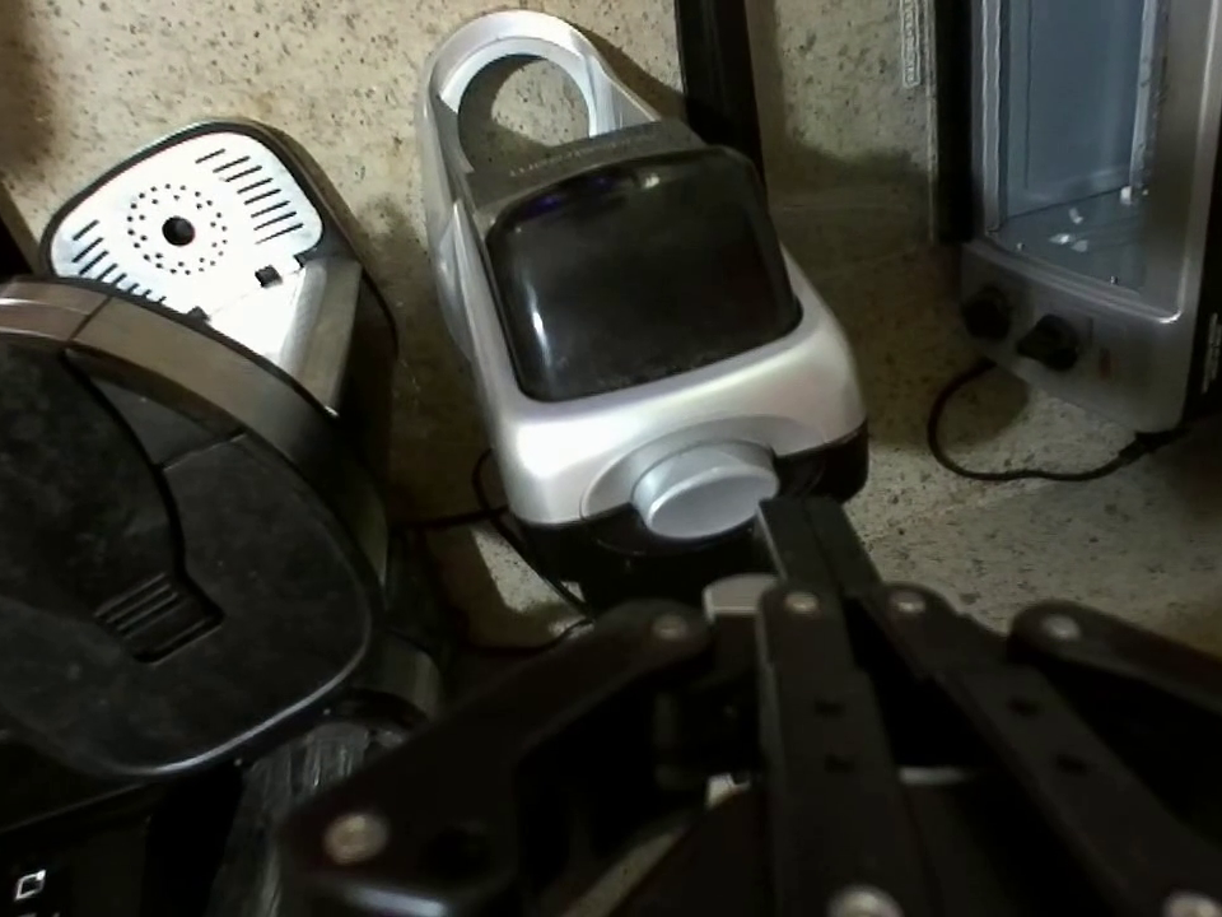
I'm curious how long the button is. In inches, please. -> Roughly 1.6 in at its longest.
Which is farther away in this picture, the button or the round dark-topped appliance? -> It's the round dark-topped appliance.
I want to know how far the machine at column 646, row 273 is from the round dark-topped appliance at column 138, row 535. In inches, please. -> Straight line: 8.4 in.
